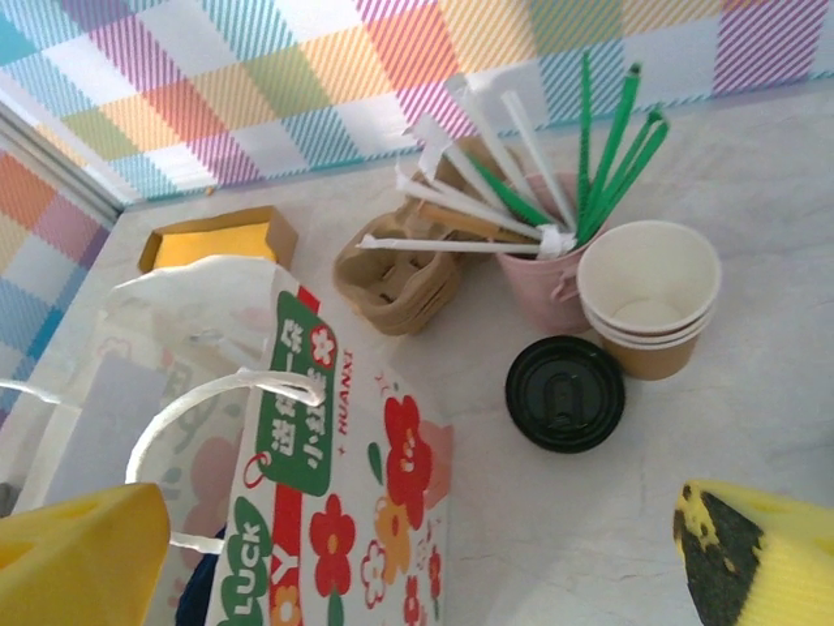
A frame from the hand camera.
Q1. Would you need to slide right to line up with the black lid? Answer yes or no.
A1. yes

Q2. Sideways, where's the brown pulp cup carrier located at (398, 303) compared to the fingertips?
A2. About 1.5 centimeters to the left.

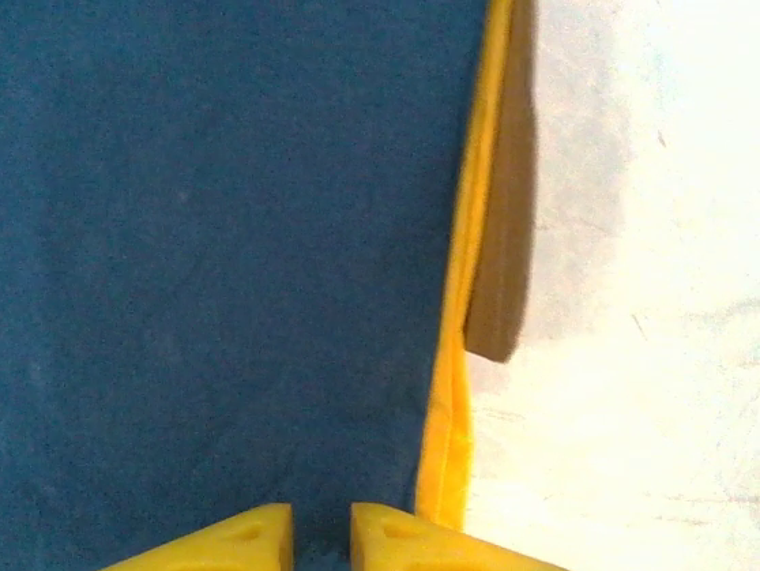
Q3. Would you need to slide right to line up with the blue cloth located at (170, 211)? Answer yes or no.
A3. no

